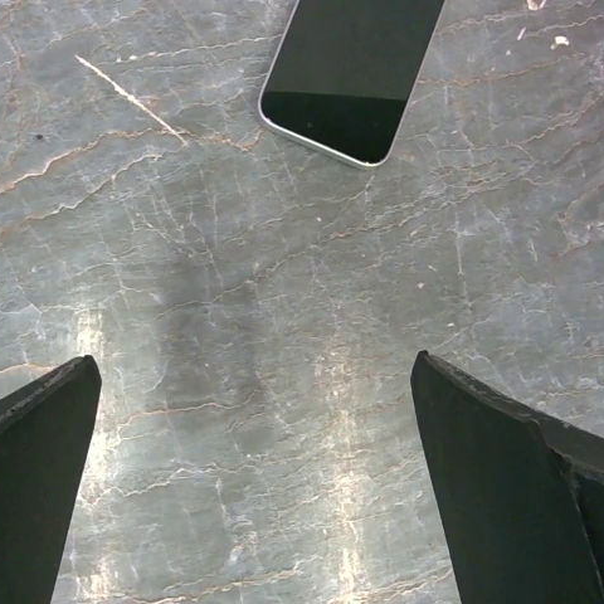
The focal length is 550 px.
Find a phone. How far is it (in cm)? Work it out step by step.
Location: (354, 64)
Endpoints: (282, 40), (413, 88)
Size in pixels = sqrt((413 - 282)**2 + (88 - 40)**2) = 140 px
True size ~ 7.2 cm
Distance = focal length * true size / size in pixels = 550 * 7.2 / 140 = 28.3 cm
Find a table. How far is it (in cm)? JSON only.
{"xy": [100, 341], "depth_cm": 26.4}
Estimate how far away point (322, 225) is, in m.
0.277
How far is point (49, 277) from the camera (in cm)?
26.2
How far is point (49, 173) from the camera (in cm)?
26.3
